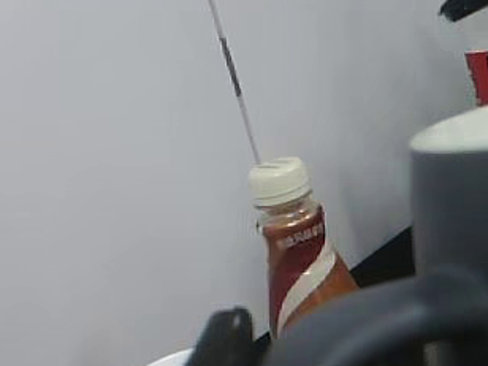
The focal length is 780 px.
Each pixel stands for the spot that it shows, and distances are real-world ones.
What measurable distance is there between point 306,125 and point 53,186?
0.243 metres

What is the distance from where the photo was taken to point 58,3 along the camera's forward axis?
0.511 m

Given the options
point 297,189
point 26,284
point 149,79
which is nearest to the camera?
point 297,189

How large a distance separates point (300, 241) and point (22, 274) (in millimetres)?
183

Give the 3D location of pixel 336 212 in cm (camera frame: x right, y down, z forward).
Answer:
(8.2, 2.6, 68.4)

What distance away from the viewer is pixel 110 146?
53.2 centimetres

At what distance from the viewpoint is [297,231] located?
41.6cm

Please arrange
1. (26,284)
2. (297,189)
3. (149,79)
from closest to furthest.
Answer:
(297,189) → (26,284) → (149,79)

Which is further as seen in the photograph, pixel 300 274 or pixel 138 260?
pixel 138 260

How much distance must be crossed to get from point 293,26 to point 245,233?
18.4 cm

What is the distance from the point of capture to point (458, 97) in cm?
80.5

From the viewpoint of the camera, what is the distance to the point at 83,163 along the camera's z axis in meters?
0.517

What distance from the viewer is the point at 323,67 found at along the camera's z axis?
0.679 meters

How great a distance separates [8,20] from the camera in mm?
488

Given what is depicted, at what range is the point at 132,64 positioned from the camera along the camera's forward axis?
0.547m

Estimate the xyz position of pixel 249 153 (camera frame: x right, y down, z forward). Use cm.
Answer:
(0.4, -2.4, 61.9)

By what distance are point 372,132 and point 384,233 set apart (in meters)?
0.095

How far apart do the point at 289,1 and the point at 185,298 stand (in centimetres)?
26.5

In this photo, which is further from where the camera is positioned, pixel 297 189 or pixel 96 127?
pixel 96 127

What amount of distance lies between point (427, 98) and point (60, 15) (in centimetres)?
40.0

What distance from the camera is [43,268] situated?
497mm

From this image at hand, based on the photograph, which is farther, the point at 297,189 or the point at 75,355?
the point at 75,355

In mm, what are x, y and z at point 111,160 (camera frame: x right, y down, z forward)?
(-90, -15, 532)
